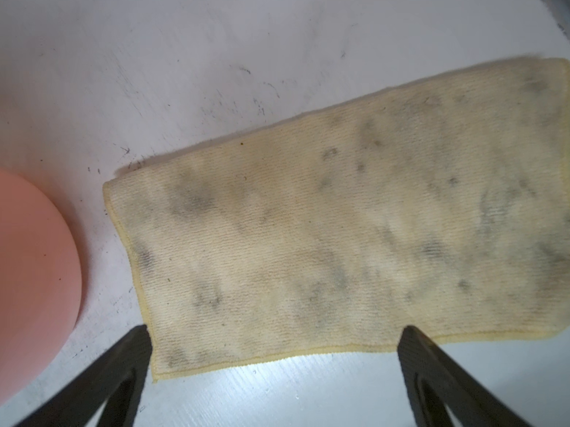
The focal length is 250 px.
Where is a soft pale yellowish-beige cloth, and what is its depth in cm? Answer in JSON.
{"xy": [389, 212], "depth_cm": 16.5}
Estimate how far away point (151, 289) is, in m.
0.188
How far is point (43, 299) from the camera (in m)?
0.157
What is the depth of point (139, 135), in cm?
18.9
